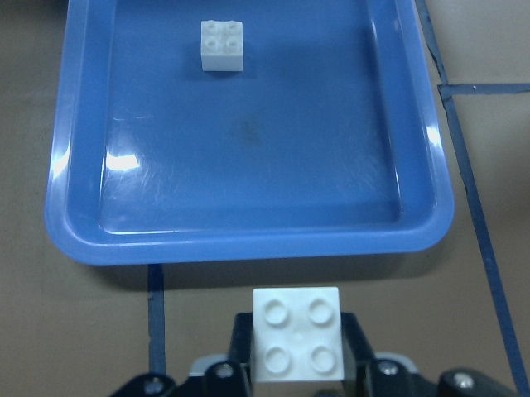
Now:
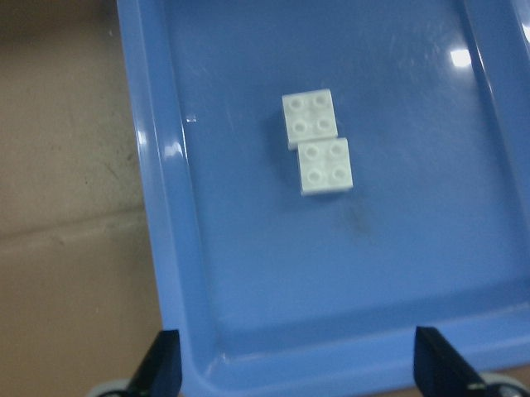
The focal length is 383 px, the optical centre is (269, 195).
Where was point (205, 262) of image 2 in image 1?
[106, 145]
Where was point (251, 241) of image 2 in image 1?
[152, 135]
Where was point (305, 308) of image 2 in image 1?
[189, 197]
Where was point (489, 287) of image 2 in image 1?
[355, 203]
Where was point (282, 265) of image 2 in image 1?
[176, 159]
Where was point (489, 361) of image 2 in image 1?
[336, 245]
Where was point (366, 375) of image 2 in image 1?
[226, 243]
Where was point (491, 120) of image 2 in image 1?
[374, 75]
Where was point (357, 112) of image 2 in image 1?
[266, 51]
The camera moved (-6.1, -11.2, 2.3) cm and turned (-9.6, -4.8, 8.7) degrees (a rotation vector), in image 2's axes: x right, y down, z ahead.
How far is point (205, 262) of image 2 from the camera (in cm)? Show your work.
Same point in image 1: (106, 145)
Lens distortion: small
Corrected for the turn = (106, 145) rotated by (9.6, 4.8, -8.7) degrees = (128, 104)
Shift in y = 104 − 262 = -158 px
Pixels from centre = 104 − 195 = -91 px
Depth = (focal length × move down − pixels from centre × move ahead) ÷ shift = (383 × (-11.2) − (-91) × 2.3) ÷ (-158) = (-4289.6 − (-209.3)) ÷ (-158) = -4080.3 ÷ (-158) = 25.8 cm
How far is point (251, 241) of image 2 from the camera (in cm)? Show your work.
Same point in image 1: (152, 135)
Lens distortion: small
Corrected for the turn = (152, 135) rotated by (9.6, 4.8, -8.7) degrees = (170, 86)
Shift in y = 86 − 241 = -155 px
Pixels from centre = 86 − 195 = -109 px
Depth = (focal length × move down − pixels from centre × move ahead) ÷ shift = (383 × (-11.2) − (-109) × 2.3) ÷ (-155) = (-4289.6 − (-250.7)) ÷ (-155) = -4038.9 ÷ (-155) = 26.1 cm
